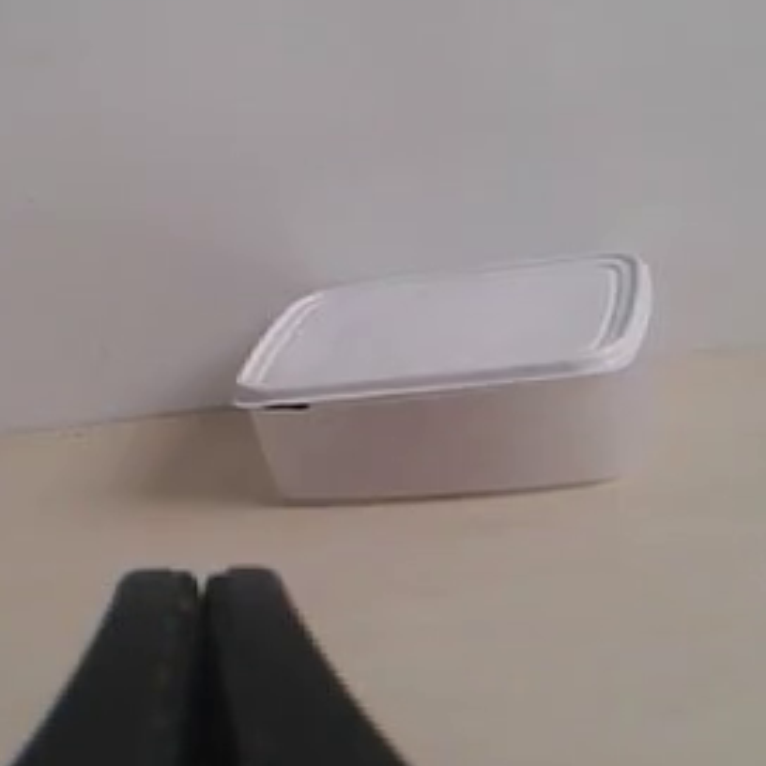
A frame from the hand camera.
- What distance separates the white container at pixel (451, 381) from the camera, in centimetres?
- I'd say 60.5 cm.
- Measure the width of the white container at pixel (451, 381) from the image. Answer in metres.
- Approximately 0.177 m.
